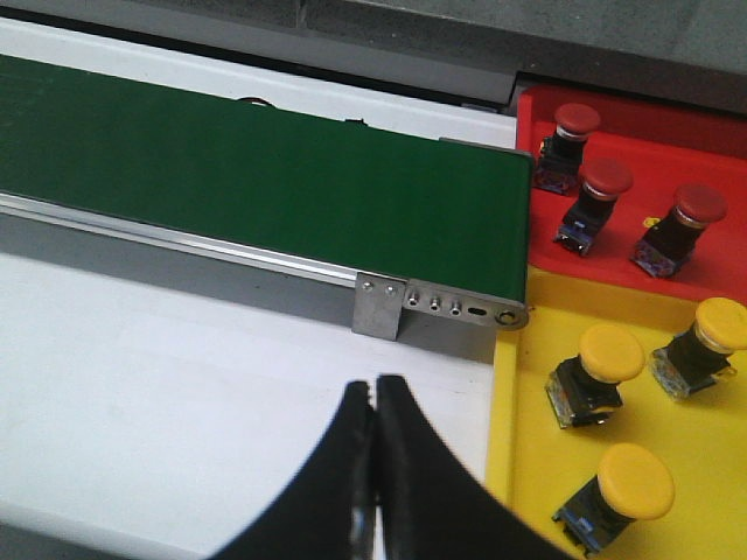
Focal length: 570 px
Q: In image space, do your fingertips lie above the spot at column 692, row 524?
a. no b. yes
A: b
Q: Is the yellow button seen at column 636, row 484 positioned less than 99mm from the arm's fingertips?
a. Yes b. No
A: b
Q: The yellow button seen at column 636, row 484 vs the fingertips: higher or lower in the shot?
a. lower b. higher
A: a
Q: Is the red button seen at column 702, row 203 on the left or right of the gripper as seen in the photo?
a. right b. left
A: a
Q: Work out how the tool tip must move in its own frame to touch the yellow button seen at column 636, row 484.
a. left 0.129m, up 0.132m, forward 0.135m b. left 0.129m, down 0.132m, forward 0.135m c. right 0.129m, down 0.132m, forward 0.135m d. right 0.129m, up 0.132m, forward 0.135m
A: c
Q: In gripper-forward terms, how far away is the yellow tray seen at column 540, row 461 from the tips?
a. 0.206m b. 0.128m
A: a
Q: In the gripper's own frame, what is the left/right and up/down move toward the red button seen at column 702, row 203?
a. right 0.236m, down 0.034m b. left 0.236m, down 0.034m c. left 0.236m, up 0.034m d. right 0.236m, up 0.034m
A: a
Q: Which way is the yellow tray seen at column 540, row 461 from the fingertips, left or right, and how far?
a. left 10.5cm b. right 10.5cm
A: b
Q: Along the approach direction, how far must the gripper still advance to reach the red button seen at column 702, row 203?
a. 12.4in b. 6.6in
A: a
